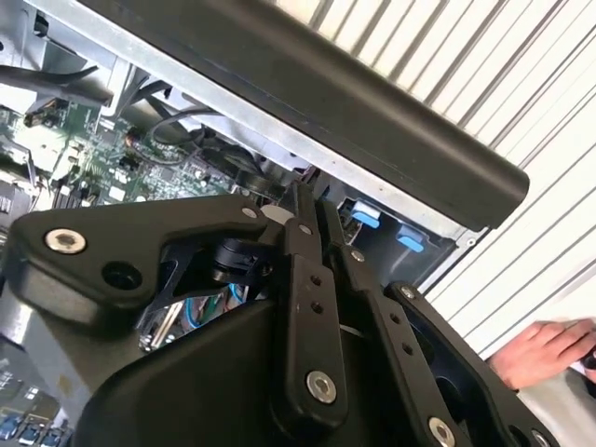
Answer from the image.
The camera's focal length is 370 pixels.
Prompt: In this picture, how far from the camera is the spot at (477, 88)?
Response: I'd estimate 31.1 cm.

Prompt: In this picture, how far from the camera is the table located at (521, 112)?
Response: I'd estimate 32.1 cm.

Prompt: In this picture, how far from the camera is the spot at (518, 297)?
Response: I'd estimate 43.5 cm.

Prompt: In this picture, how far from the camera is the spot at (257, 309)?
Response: I'd estimate 8.6 cm.

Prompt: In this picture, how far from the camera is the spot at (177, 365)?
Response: I'd estimate 6.4 cm.

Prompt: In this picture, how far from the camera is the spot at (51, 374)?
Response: I'd estimate 6.4 cm.

